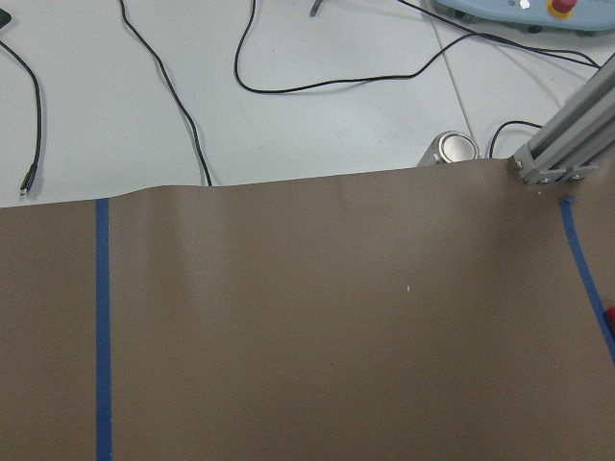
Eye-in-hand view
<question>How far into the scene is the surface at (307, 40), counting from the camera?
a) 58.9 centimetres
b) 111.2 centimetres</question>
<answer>a</answer>
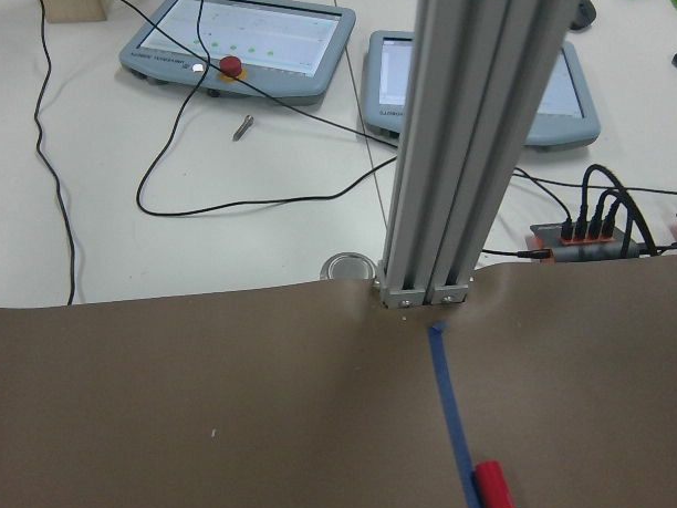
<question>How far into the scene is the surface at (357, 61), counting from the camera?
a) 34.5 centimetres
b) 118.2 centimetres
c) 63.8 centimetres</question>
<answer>c</answer>
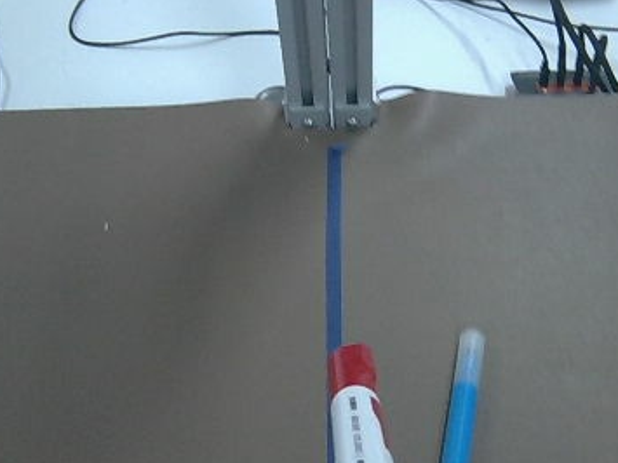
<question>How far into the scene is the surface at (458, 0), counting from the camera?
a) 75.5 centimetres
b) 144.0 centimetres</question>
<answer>a</answer>
